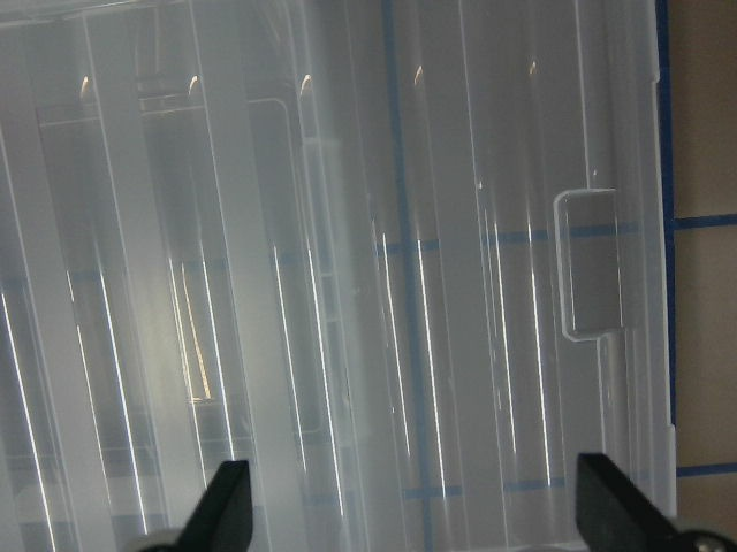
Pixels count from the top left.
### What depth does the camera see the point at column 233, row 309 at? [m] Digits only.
0.492

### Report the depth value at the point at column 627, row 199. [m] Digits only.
0.483

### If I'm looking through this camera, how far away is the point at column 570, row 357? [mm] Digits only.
503

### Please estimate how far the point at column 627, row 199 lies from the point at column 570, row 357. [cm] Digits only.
15.3

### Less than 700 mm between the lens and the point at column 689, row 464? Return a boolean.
True

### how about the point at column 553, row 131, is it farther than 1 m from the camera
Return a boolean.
False

